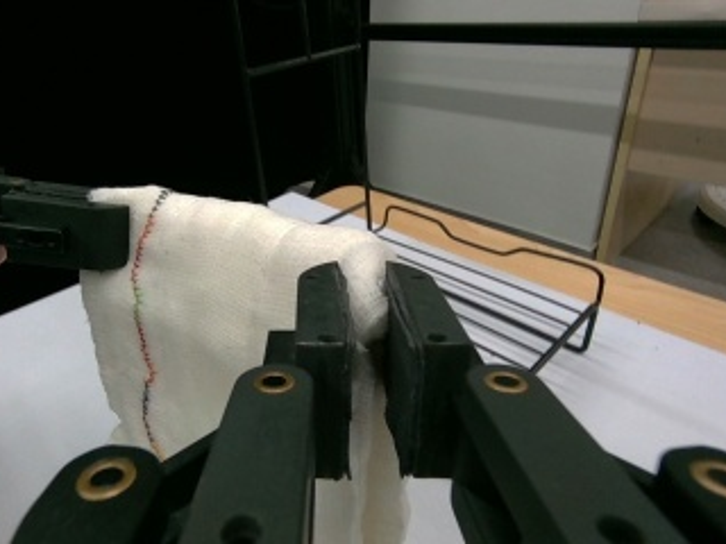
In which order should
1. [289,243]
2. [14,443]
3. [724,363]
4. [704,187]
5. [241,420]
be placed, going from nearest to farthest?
[241,420] → [289,243] → [14,443] → [724,363] → [704,187]

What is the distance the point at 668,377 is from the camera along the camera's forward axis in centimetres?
33.0

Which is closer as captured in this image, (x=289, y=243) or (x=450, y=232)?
(x=289, y=243)

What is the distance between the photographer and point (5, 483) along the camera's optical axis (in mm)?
276

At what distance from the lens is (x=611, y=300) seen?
0.430m

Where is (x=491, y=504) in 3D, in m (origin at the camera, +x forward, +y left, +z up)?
(0.068, -0.017, -0.031)

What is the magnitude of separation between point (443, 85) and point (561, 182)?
1.550ft

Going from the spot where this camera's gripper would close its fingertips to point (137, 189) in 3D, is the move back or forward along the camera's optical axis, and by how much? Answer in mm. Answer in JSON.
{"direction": "forward", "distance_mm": 58}

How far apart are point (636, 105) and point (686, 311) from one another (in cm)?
106.0

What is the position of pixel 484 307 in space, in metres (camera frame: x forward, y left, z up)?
(0.402, -0.095, -0.028)

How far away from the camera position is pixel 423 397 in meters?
0.079

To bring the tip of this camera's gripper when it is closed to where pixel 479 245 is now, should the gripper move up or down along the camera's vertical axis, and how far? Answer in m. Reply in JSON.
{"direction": "up", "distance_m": 0.033}

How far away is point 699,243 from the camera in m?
1.625

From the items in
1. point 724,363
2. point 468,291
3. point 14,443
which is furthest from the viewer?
point 468,291

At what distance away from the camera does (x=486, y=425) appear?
0.210 feet

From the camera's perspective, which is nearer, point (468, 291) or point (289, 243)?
point (289, 243)

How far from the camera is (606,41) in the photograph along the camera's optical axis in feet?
3.101

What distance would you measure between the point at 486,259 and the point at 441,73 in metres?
1.237

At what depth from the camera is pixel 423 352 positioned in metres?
0.077

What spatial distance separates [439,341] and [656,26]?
103.8 cm

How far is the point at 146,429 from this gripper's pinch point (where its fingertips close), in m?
0.126

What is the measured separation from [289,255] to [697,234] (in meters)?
1.881

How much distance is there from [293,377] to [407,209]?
535 mm

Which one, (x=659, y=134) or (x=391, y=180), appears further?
(x=391, y=180)

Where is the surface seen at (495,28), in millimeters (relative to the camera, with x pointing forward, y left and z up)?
(1080, -281, 523)

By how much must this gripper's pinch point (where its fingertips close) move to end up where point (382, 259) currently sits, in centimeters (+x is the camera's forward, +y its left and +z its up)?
(1.1, -0.6, 1.0)

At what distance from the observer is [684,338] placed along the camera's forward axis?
35.9 centimetres
